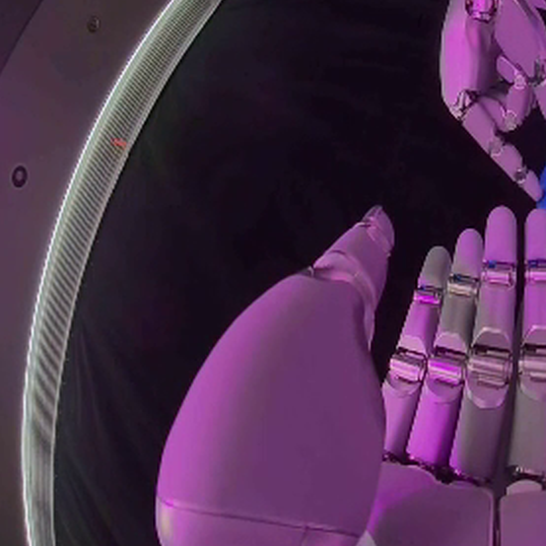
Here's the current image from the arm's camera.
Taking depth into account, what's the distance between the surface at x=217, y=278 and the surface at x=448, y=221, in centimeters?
58.6 cm
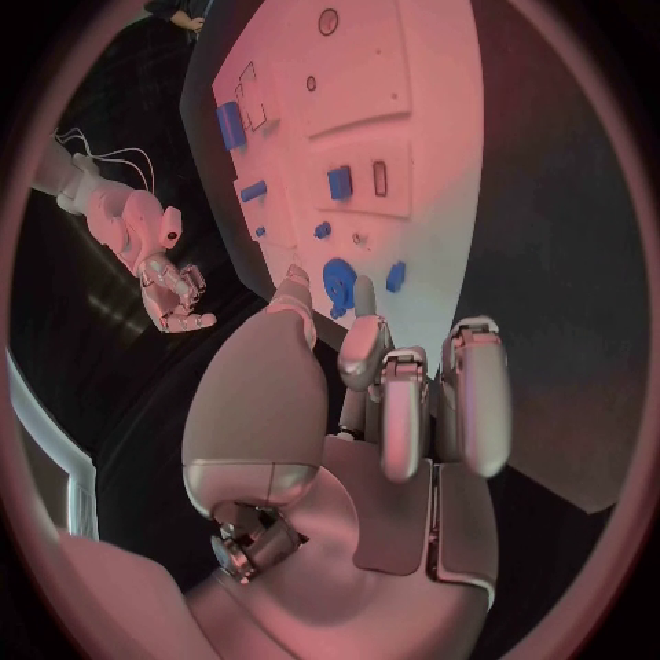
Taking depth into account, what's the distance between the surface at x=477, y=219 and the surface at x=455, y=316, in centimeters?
7.7 cm
